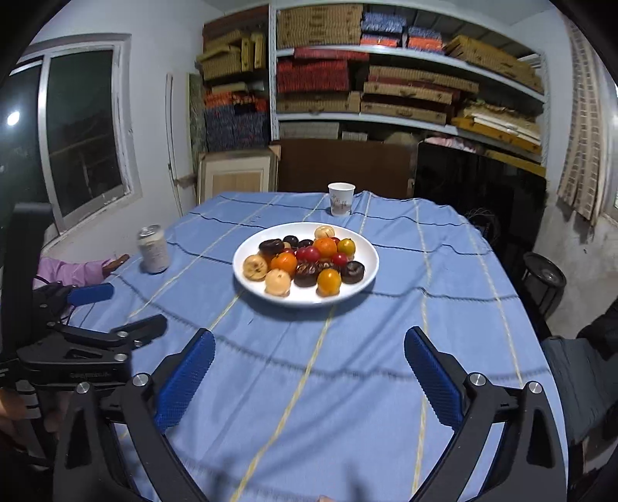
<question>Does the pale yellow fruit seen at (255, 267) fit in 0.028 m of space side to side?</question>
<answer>No.</answer>
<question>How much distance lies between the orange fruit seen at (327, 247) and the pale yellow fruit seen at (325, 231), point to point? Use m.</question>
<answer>0.07 m.</answer>
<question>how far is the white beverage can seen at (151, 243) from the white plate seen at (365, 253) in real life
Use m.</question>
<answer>0.42 m.</answer>
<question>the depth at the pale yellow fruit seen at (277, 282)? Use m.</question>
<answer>0.35 m.</answer>
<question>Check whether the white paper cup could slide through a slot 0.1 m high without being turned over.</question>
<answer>Yes.</answer>
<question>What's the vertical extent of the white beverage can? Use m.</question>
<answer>0.09 m.</answer>
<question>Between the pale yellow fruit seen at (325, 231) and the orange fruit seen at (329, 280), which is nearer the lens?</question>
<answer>The orange fruit.</answer>
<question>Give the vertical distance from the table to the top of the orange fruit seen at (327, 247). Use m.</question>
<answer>0.04 m.</answer>
